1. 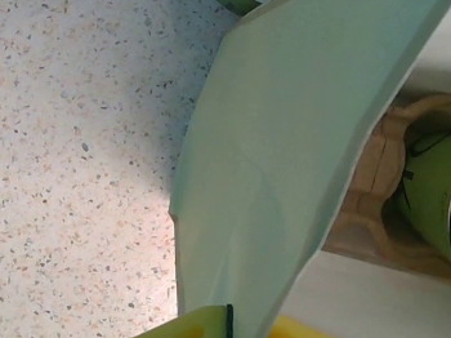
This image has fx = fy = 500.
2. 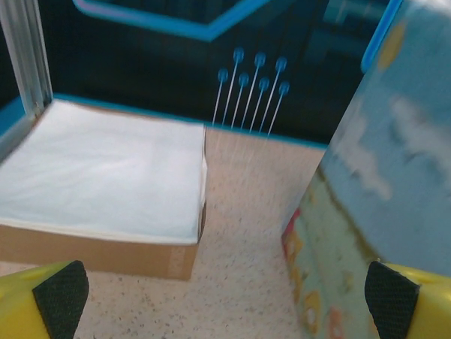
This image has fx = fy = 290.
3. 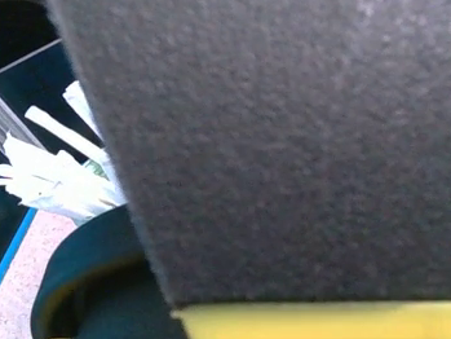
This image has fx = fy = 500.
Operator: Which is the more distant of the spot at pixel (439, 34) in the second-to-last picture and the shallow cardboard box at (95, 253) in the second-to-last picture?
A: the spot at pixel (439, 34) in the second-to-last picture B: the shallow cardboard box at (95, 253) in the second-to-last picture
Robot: B
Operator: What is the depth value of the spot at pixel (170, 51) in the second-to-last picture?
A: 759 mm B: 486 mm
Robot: B
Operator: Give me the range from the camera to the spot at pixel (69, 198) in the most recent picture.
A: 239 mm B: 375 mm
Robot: B
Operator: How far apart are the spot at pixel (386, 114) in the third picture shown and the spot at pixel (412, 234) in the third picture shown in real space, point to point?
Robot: 9 mm.
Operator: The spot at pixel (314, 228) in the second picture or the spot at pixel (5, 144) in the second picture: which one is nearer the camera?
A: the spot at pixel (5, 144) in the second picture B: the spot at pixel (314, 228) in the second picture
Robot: B
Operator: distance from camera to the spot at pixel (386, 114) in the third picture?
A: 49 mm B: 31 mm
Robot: B
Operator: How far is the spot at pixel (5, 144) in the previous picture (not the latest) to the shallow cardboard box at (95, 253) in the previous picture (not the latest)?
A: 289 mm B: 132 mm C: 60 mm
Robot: A
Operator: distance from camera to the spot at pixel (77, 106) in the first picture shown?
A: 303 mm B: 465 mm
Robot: A
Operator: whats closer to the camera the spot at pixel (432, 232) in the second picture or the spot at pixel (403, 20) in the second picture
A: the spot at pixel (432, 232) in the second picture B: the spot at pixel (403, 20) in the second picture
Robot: A
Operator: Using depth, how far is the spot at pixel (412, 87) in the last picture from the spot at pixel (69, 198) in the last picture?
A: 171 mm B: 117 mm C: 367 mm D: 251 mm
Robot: C
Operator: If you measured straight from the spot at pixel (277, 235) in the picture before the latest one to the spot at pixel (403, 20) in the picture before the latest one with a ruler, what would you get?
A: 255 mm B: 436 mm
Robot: A
